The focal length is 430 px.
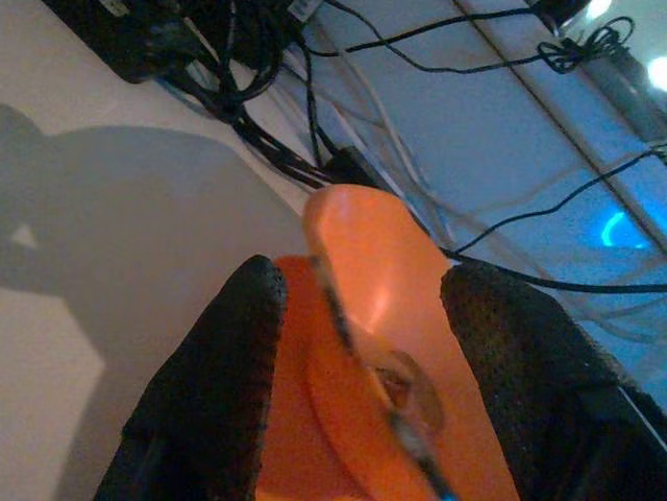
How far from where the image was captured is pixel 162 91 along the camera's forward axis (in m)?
0.26

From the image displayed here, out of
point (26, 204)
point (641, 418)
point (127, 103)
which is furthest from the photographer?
point (127, 103)

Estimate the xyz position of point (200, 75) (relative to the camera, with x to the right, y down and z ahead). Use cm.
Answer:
(-9.8, -13.0, 30.7)

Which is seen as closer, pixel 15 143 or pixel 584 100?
pixel 15 143

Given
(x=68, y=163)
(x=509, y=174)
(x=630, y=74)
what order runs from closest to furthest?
1. (x=68, y=163)
2. (x=630, y=74)
3. (x=509, y=174)

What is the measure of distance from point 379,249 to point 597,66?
0.30 meters

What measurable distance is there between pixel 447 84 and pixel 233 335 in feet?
1.42

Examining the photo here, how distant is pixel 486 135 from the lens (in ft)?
1.42

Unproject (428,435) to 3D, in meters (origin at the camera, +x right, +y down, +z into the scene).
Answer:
(0.046, 0.089, 0.203)

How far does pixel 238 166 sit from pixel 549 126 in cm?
31.6

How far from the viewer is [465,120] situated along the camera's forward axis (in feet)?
1.43

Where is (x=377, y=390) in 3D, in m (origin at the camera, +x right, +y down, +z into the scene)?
(0.010, 0.033, 0.099)

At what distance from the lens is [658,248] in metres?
0.40

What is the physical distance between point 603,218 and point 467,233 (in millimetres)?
130

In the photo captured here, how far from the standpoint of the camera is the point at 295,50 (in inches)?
18.16

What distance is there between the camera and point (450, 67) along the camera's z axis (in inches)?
17.04

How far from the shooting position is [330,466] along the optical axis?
152 mm

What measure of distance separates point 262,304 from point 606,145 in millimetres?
423

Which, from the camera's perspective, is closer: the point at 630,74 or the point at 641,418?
the point at 641,418

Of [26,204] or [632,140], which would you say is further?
[632,140]

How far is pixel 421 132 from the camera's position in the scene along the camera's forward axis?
1.491 feet

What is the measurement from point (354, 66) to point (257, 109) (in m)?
0.14

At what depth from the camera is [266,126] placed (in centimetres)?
37.6
